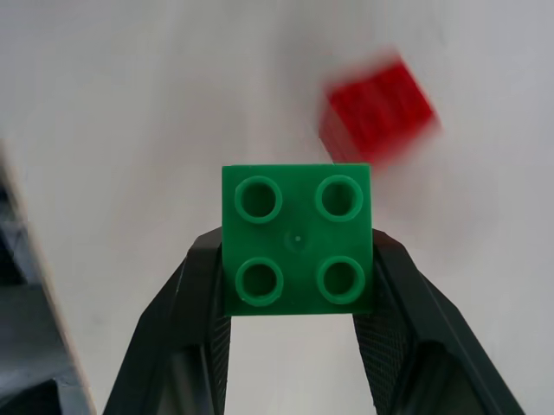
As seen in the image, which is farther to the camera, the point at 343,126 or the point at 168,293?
the point at 343,126

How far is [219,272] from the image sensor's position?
7.2 centimetres

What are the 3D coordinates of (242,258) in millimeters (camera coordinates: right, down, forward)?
(-6, 11, 74)

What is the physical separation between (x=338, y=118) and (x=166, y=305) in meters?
0.094

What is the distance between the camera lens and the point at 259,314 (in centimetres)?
7.3

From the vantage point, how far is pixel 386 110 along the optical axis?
12.7 centimetres

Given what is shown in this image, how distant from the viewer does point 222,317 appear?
7.0 centimetres

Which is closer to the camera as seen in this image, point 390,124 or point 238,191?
point 238,191

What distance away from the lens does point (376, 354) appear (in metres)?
0.072

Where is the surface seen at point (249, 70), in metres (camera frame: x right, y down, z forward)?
(-0.012, -0.068, 0.174)

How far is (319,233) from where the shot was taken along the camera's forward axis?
0.243ft

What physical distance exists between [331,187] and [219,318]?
0.118 feet

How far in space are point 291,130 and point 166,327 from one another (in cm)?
12.3

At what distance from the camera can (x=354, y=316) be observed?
0.089 m

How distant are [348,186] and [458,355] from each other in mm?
37

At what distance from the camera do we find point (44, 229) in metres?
0.162

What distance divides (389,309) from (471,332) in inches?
0.57

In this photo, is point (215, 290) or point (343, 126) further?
point (343, 126)

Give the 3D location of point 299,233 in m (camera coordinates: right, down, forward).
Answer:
(0.006, 0.006, 0.074)

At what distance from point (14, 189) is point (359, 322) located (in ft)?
0.566

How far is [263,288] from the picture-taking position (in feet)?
0.244
